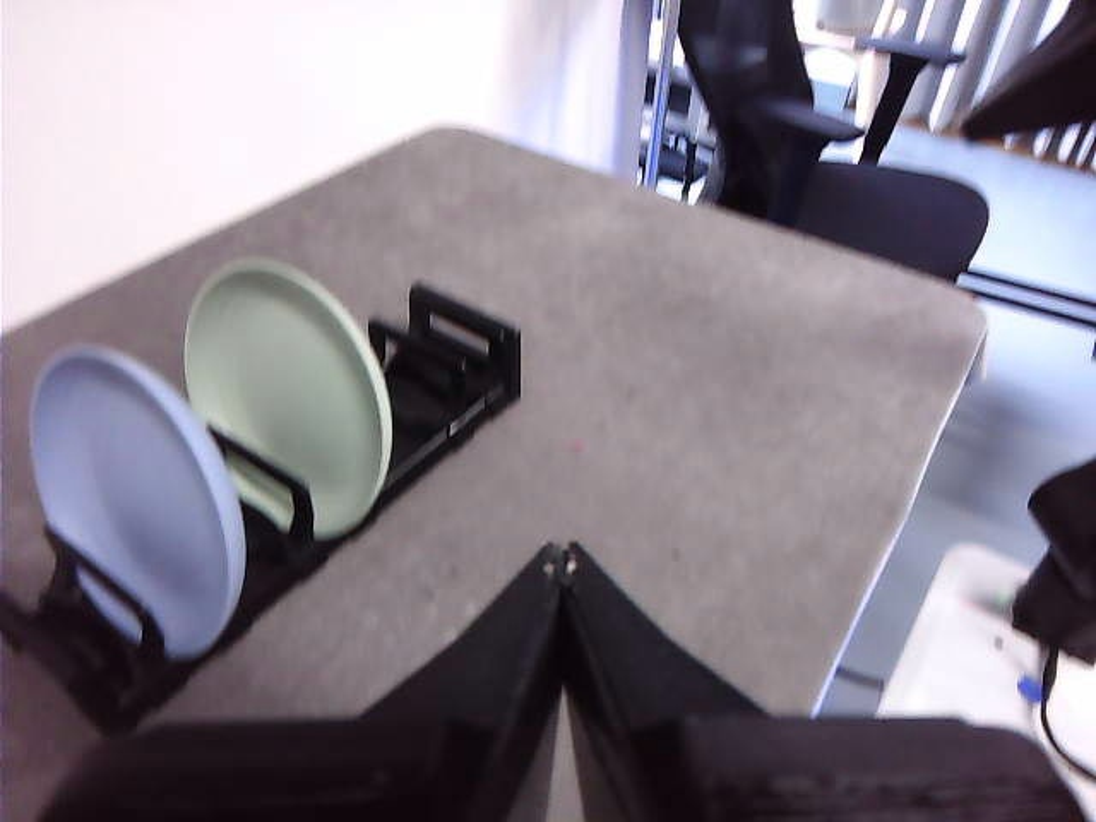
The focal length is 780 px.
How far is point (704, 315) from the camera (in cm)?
80.8
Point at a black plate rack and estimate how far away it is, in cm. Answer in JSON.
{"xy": [454, 363], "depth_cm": 63.0}
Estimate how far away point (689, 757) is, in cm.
5.5
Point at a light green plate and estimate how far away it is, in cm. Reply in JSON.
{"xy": [283, 369], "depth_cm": 56.7}
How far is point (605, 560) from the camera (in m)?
0.578
